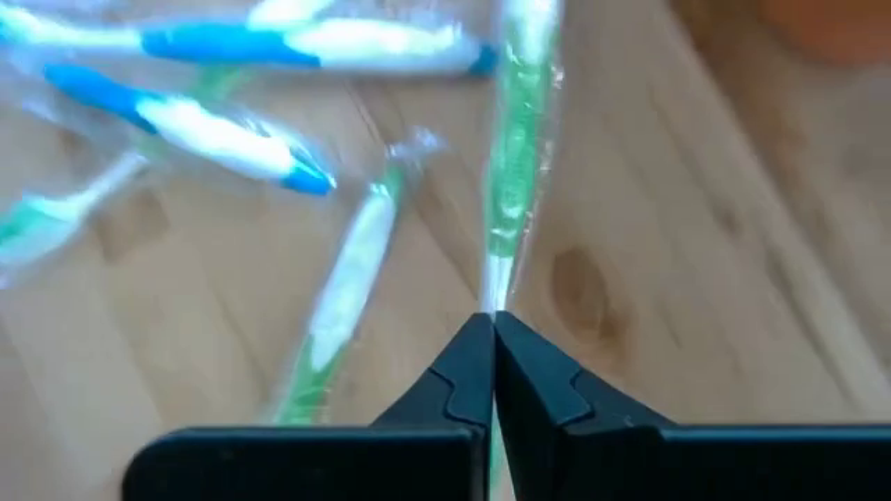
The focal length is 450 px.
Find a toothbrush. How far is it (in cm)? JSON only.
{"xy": [245, 145], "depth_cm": 14.3}
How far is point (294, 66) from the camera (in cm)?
15.1
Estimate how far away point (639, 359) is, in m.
0.142
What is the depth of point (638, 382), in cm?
14.2
